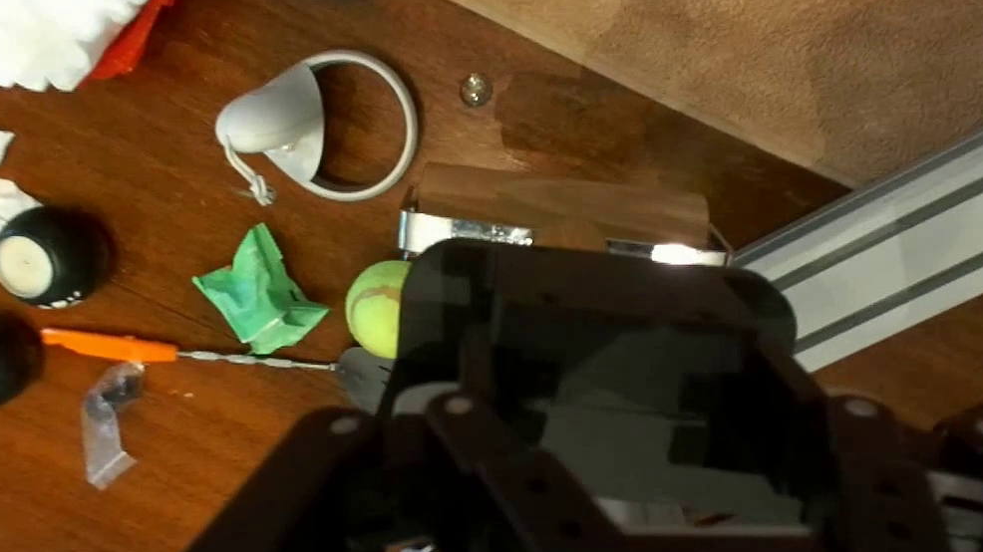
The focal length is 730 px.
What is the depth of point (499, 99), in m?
0.46
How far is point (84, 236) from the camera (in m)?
0.50
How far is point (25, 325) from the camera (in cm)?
54.2
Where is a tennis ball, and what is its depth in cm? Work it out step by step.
Pixel: (378, 308)
Edges: (367, 350), (380, 261)
Apparent size = sqrt((380 - 367)**2 + (350 - 261)**2) = 90 px
True size ~ 5.6 cm
Depth = focal length * true size / apparent size = 730 * 5.6 / 90 = 45.4 cm
